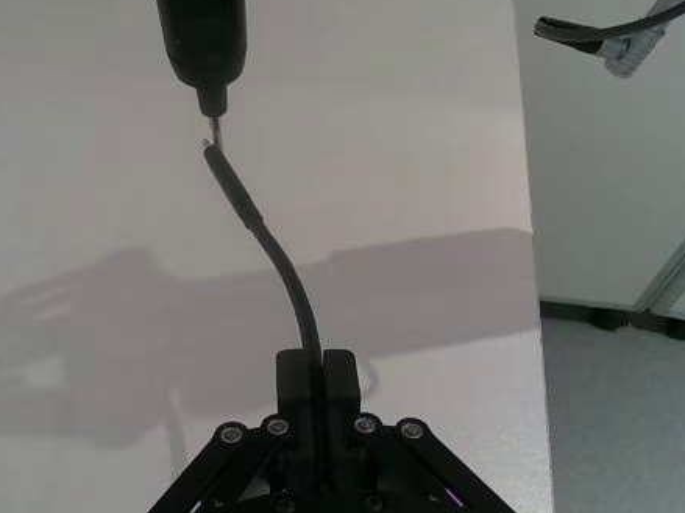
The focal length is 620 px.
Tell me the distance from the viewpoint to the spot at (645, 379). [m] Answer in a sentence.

The spot at (645, 379) sits 1.288 m from the camera.

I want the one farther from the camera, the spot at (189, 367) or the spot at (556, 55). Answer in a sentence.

Of the spot at (189, 367) and the spot at (556, 55), the more distant from the viewpoint is the spot at (556, 55).

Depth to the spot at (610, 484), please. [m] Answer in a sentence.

The distance from the camera to the spot at (610, 484) is 1.127 m.

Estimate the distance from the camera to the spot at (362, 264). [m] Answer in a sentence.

From the viewpoint of this photo, the spot at (362, 264) is 0.301 m away.

